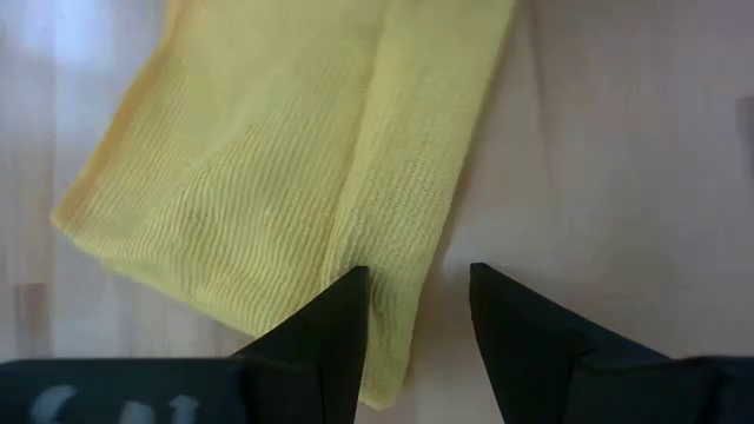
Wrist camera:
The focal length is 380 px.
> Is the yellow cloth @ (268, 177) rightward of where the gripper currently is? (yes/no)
No.
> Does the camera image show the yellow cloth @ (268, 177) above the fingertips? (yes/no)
Yes.
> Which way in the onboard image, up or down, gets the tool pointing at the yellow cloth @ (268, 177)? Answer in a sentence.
Pointing the TCP at the yellow cloth @ (268, 177) means moving it in the image up.
